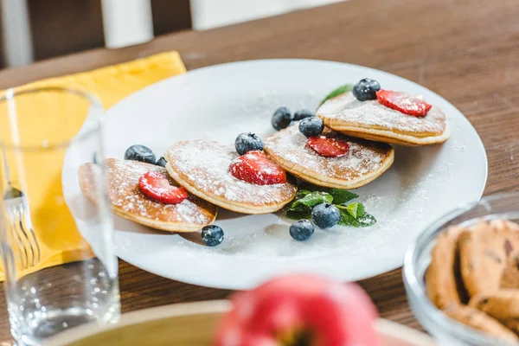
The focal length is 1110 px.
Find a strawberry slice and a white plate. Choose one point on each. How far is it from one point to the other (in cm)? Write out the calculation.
Strawberry slice: pixel (257, 169), depth ≈ 72.6 cm
White plate: pixel (267, 233), depth ≈ 70.5 cm
Gap across the image ≈ 4.1 cm
Depth gap = 72.6 − 70.5 = 2.1 cm
Total distance = √(gap across the image² + depth gap²) = √(4.1² + 2.1²) = 4.6 cm
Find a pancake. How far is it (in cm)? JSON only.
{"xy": [141, 203], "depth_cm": 68.9}
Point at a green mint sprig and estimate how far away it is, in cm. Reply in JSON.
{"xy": [334, 198], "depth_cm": 73.0}
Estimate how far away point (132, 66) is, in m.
0.879
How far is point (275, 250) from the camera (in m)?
0.688
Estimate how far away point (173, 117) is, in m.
0.825
